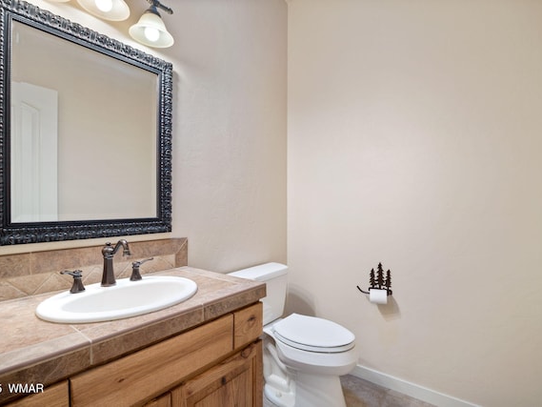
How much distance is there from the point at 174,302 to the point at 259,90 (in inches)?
63.6

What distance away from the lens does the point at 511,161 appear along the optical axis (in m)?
1.46

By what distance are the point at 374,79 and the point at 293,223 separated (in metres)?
1.19

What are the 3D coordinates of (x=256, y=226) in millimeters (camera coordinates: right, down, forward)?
(-102, 163, 1971)

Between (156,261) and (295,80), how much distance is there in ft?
5.76

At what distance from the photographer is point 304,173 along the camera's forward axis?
220cm

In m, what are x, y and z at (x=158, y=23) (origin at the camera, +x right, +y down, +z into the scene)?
(-0.50, -0.80, 1.23)

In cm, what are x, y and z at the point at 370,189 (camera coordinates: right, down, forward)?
(68, -10, 189)

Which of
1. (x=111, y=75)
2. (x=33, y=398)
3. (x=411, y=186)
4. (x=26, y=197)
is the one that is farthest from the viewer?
(x=411, y=186)

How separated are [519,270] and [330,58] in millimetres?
1782

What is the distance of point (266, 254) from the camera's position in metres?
2.05

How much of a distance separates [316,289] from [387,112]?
4.47 ft

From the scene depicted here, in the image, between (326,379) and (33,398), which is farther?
(326,379)

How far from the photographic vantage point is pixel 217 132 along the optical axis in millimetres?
1679

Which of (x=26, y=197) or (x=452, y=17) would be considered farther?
(x=452, y=17)

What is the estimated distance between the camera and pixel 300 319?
171 centimetres

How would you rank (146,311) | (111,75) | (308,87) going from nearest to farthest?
(146,311), (111,75), (308,87)

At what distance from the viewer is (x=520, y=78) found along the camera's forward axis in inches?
56.7

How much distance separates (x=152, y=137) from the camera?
1363 mm

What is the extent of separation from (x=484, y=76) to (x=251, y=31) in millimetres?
1461

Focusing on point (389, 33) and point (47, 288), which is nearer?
point (47, 288)

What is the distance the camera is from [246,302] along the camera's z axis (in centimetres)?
105

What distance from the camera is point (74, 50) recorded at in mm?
1110
